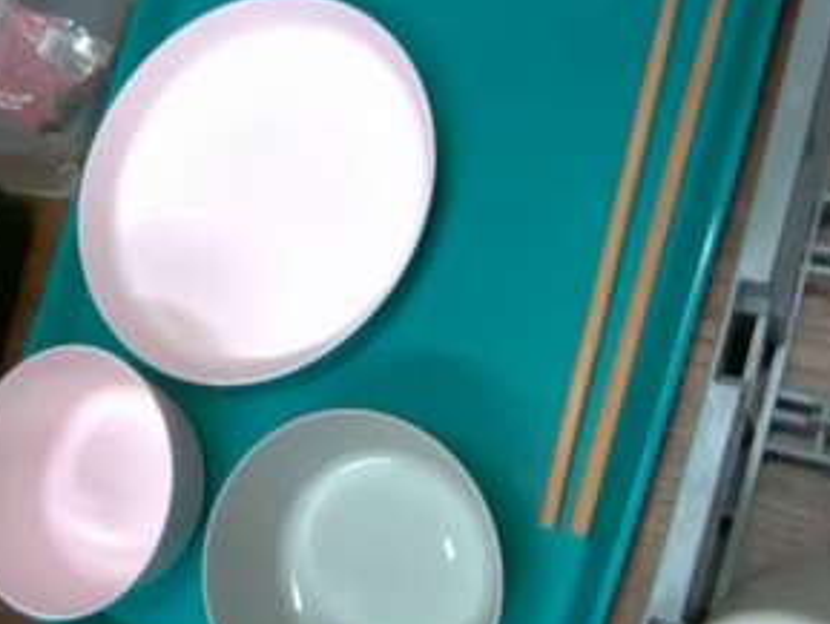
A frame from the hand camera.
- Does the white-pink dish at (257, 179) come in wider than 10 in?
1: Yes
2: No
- 2
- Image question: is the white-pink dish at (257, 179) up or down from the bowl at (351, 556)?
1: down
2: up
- 2
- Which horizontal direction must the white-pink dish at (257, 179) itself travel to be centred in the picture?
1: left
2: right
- 2
